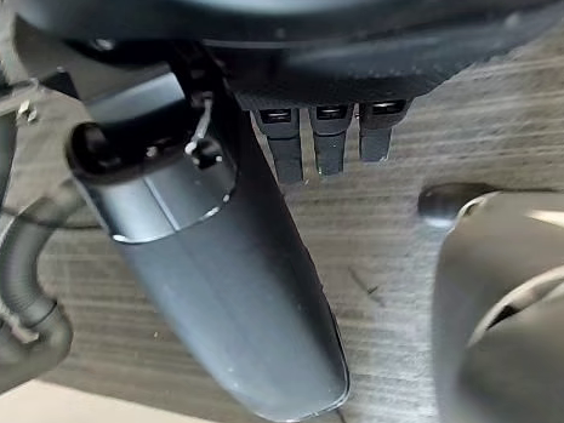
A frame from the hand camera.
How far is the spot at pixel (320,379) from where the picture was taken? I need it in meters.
That's 0.079 meters.
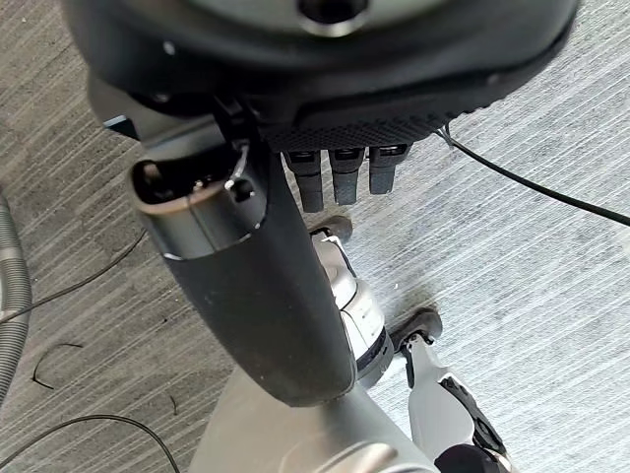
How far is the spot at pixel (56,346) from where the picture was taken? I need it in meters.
That's 0.608 meters.
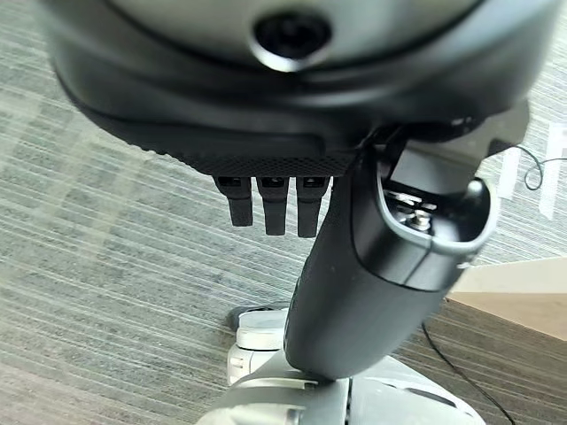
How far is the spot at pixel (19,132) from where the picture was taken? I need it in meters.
That's 0.587 meters.
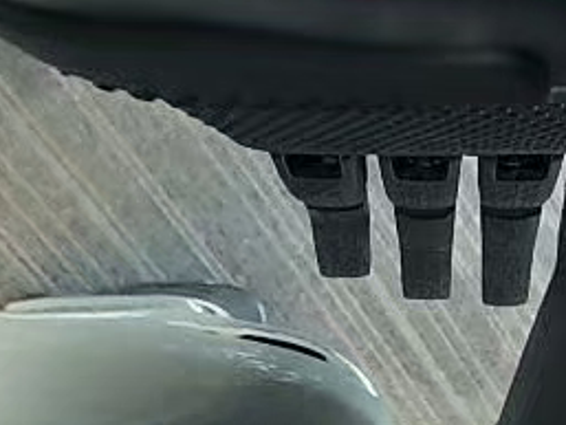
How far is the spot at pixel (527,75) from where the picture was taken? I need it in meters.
That's 0.059 meters.
